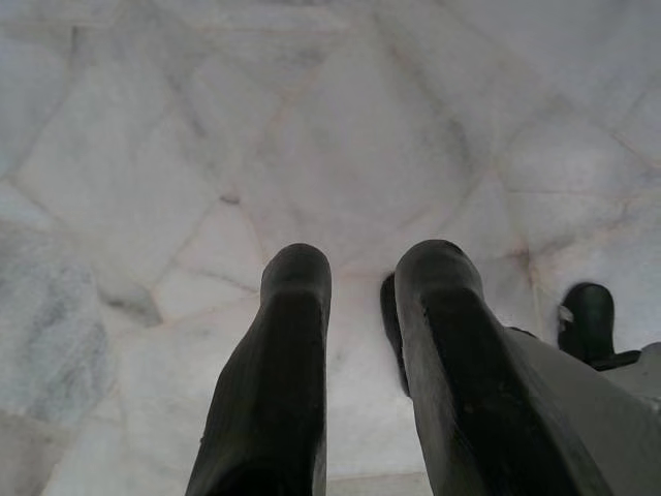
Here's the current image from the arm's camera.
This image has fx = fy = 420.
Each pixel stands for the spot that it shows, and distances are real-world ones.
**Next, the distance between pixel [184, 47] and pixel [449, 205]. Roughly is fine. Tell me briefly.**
The estimated distance from pixel [449, 205] to pixel [184, 47] is 19 inches.

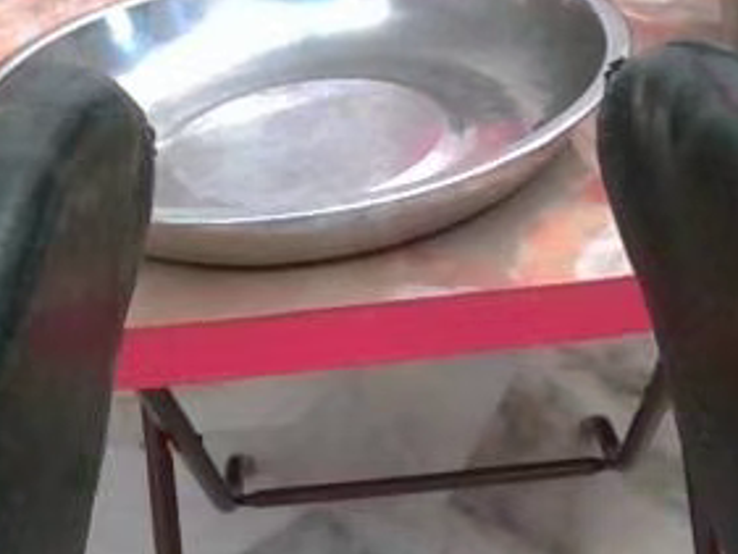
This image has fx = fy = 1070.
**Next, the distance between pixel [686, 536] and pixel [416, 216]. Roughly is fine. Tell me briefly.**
The estimated distance from pixel [416, 216] to pixel [686, 536] is 40 inches.

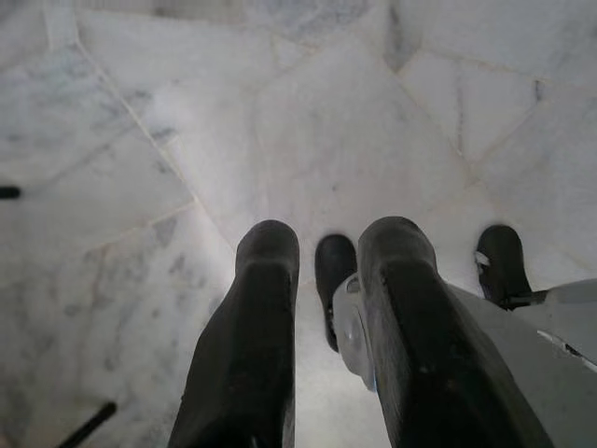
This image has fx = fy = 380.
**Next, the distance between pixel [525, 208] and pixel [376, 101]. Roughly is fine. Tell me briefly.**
The estimated distance from pixel [376, 101] to pixel [525, 208] is 12 inches.

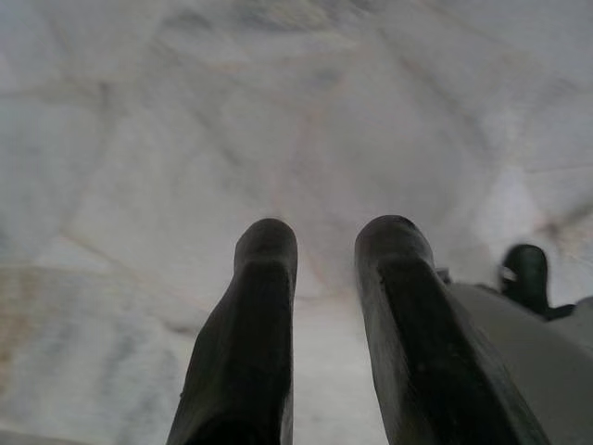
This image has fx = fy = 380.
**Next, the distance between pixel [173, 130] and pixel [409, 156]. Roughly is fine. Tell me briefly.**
The estimated distance from pixel [409, 156] to pixel [173, 130] is 15 inches.

